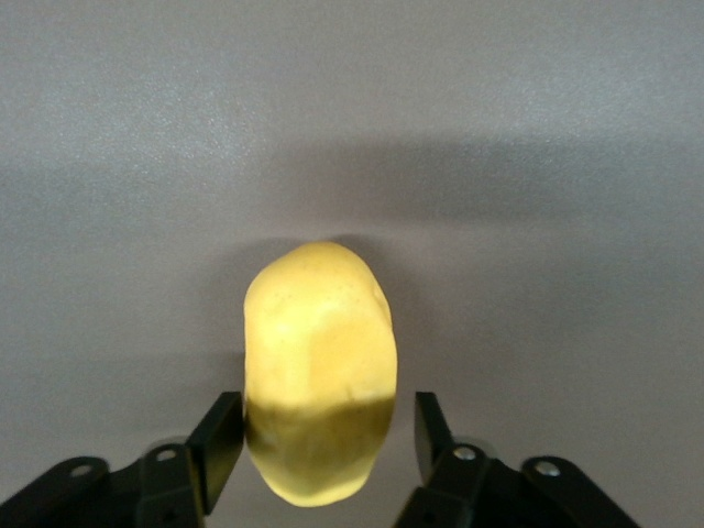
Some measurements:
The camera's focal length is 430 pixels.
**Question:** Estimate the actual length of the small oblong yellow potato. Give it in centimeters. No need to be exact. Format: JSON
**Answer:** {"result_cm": 9}

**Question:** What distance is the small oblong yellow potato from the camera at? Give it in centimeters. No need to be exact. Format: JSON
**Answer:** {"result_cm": 13}

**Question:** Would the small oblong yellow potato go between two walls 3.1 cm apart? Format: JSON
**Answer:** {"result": false}

